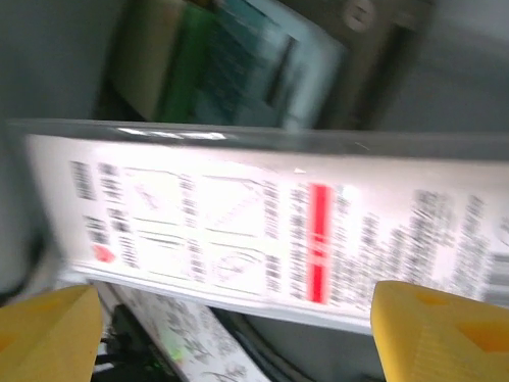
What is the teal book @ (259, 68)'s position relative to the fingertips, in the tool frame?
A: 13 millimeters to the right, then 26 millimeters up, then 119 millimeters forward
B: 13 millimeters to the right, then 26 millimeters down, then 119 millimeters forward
A
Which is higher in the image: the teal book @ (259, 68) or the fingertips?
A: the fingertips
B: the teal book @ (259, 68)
B
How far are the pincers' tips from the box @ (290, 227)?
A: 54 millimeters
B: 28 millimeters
A
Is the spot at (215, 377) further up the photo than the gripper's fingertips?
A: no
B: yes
A
